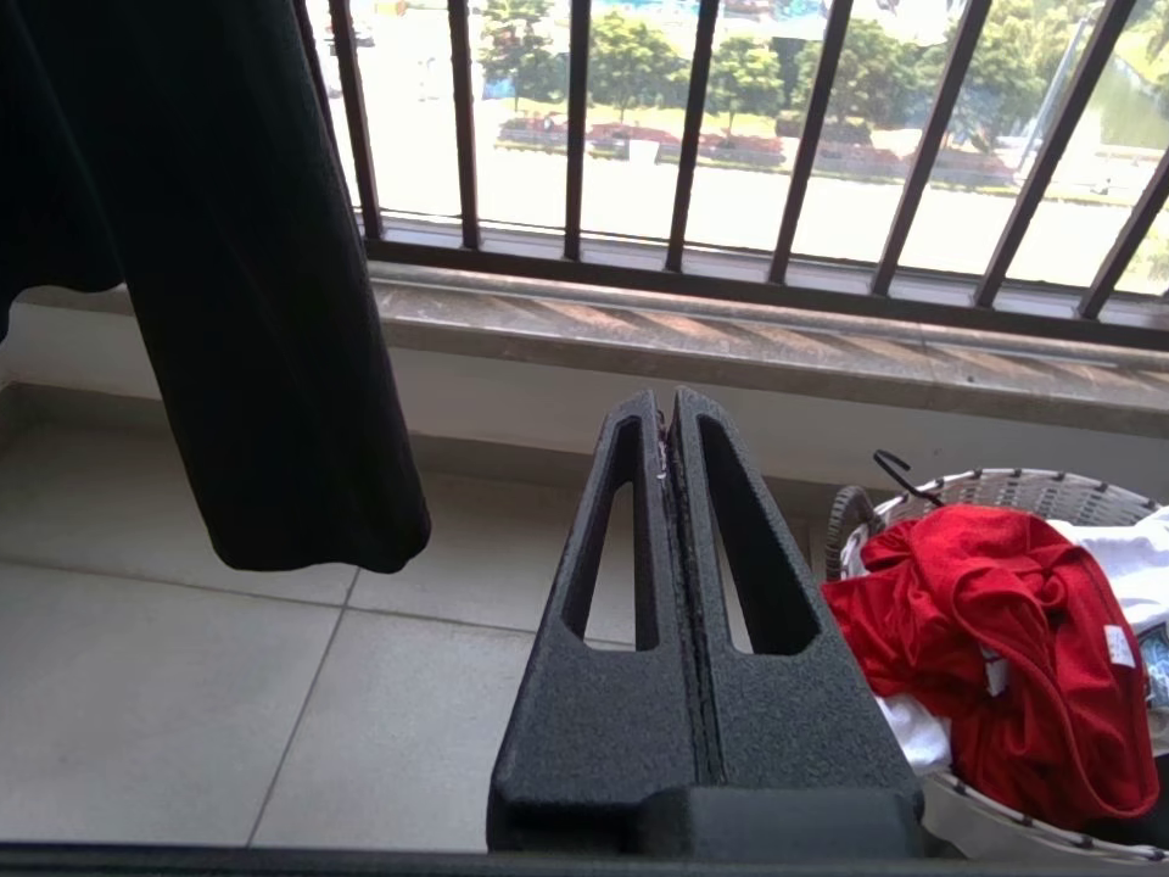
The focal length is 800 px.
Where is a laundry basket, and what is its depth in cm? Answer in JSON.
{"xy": [1056, 495], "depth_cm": 75.4}
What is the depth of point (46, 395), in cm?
114.1
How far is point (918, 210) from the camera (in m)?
0.927
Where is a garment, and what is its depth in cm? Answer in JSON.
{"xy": [979, 582], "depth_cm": 54.9}
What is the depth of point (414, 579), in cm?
102.1
